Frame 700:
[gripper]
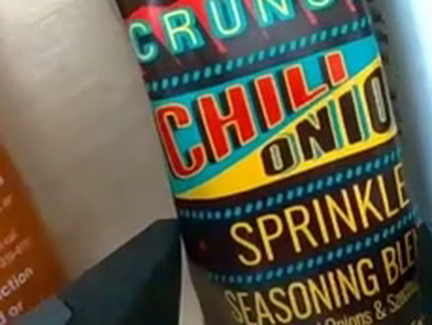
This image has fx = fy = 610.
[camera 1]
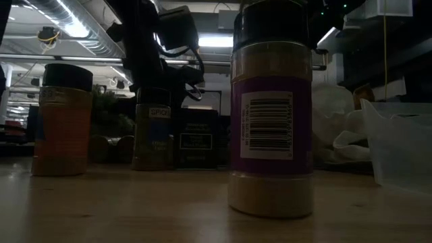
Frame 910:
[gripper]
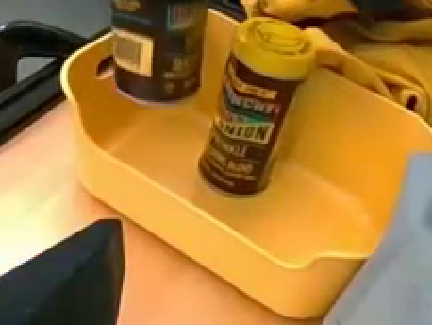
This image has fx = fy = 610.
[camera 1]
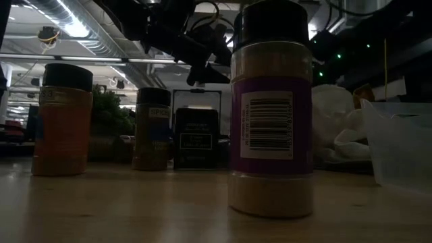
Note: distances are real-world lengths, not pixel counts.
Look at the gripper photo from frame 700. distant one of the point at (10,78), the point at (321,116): The point at (10,78)
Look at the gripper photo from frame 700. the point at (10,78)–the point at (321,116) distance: 7.2 cm
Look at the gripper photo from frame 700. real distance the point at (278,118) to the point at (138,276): 3.0 cm
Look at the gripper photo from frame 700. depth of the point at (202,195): 9.7 cm
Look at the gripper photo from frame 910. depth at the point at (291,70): 34.1 cm
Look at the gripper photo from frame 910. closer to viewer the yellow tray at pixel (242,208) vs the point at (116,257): The point at (116,257)
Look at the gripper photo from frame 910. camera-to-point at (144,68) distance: 31.7 cm
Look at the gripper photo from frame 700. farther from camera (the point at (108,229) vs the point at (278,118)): The point at (108,229)
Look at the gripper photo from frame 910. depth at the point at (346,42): 41.7 cm
